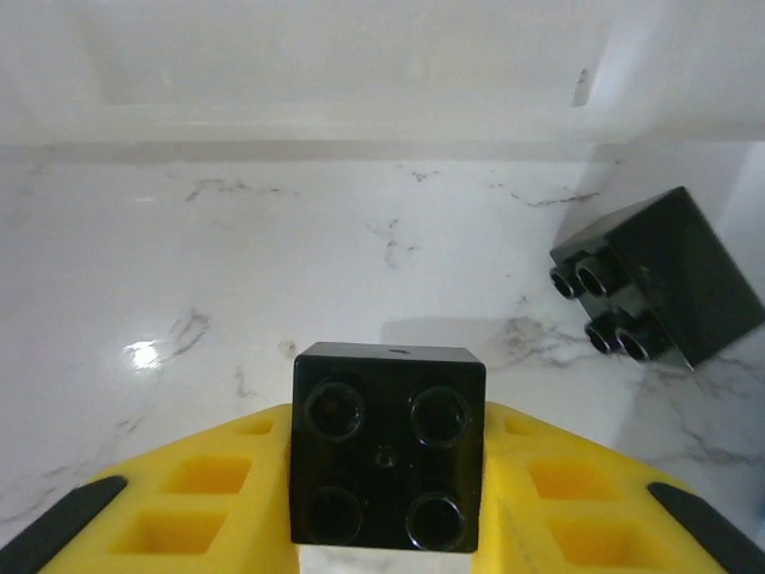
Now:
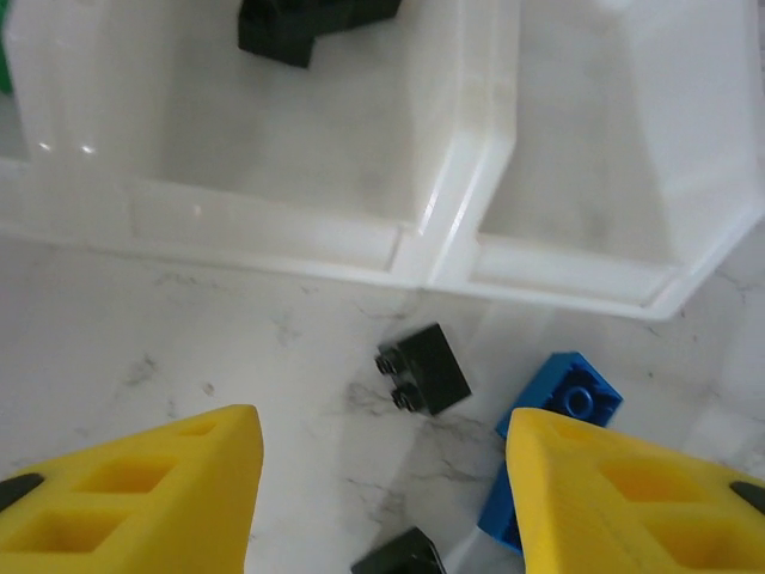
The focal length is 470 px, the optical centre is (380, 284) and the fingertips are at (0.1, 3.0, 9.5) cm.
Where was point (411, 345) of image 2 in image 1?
[636, 239]
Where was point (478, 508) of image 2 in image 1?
[756, 506]
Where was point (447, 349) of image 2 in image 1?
[712, 238]
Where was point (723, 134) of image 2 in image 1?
out of view
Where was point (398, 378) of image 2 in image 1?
[604, 301]
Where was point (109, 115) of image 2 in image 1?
out of view
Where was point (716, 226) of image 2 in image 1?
out of view
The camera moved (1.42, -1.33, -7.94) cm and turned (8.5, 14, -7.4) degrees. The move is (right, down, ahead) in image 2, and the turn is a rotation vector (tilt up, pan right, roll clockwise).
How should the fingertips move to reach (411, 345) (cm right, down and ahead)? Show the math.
Match in image 1: (636, 239)
Lens distortion: small
Corrected for the turn = (636, 239) rotated by (-8.5, -14, 7.4) degrees = (502, 333)
Parallax in x = 502 - 411 = 91 px
Pixels from centre = 502 - 380 = 122 px
Depth = (focal length × move right - pixels from centre × move ahead) / parallax = (470 × 1.42 - 122 × (-7.94)) / 91 = (667.4 - (-968.68)) / 91 = 1636.08 / 91 = 18.0 cm
Right of the camera = (x - centre x) × depth / focal length = (411 - 380) × 18.0 / 470 = 1.2 cm
Down from the camera = (y - centre y) × depth / focal length = (345 - 284) × 18.0 / 470 = 2.3 cm
Offset = (right, down, depth) - fingertips = (1.2, 2.3, 18.0) - (0.1, 3.0, 9.5) = (1.1, -0.7, 8.5) cm
Would the fingertips close on that exact spot? no
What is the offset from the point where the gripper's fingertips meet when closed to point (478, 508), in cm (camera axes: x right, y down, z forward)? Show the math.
Match in image 1: (756, 506)
Lens distortion: small
Corrected for the turn = (756, 506) rotated by (-8.5, -14, 7.4) degrees = (586, 596)
Parallax in x = 586 - 478 = 108 px
Pixels from centre = 586 - 380 = 206 px
Depth = (focal length × move right - pixels from centre × move ahead) / parallax = (470 × 1.42 - 206 × (-7.94)) / 108 = (667.4 - (-1635.64)) / 108 = 2303.04 / 108 = 21.3 cm
Right of the camera = (x - centre x) × depth / focal length = (478 - 380) × 21.3 / 470 = 4.4 cm
Down from the camera = (y - centre y) × depth / focal length = (508 - 284) × 21.3 / 470 = 10.2 cm
Offset = (right, down, depth) - fingertips = (4.4, 10.2, 21.3) - (0.1, 3.0, 9.5) = (4.3, 7.2, 11.8) cm
Would the fingertips close on that exact spot? no
